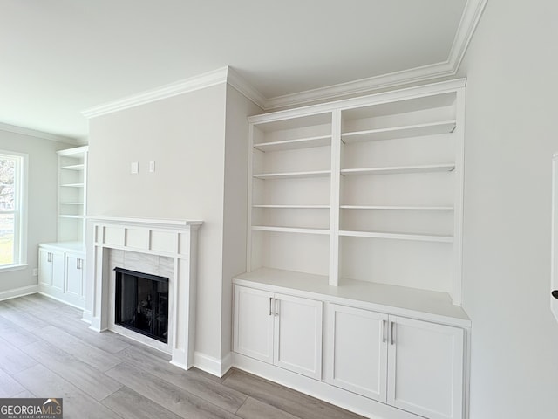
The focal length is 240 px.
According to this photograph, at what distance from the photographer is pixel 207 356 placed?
225 cm

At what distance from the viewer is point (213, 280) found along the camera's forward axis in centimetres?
225

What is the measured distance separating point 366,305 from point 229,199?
4.85 feet

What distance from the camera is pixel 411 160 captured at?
2.20 m

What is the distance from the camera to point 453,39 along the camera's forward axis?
5.75ft

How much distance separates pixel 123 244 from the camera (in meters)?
2.69

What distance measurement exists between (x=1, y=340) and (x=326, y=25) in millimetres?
4445

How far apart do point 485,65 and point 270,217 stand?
215 cm

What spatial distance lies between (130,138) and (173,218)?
3.89ft

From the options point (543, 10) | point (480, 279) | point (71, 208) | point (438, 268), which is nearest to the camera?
point (543, 10)

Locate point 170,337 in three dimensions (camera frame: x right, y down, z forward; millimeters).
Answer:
(-1122, 1320, 2475)

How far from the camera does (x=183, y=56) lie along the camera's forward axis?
2.01 metres

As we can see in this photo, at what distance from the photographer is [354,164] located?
95.7 inches

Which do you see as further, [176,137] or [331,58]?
[176,137]

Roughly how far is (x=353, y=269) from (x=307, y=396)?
1162 mm

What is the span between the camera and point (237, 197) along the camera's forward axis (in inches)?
94.3

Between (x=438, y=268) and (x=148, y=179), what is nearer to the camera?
(x=438, y=268)

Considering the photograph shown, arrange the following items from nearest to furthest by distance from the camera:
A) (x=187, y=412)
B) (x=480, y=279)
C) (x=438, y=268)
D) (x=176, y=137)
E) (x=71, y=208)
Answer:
(x=480, y=279)
(x=187, y=412)
(x=438, y=268)
(x=176, y=137)
(x=71, y=208)

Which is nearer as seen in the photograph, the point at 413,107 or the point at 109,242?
the point at 413,107

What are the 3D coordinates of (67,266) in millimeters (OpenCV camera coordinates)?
(-3275, 885, 3709)

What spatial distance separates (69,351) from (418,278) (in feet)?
11.7

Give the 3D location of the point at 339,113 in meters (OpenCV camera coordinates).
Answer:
(0.55, -0.87, 2.16)

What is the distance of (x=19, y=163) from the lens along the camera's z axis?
390cm
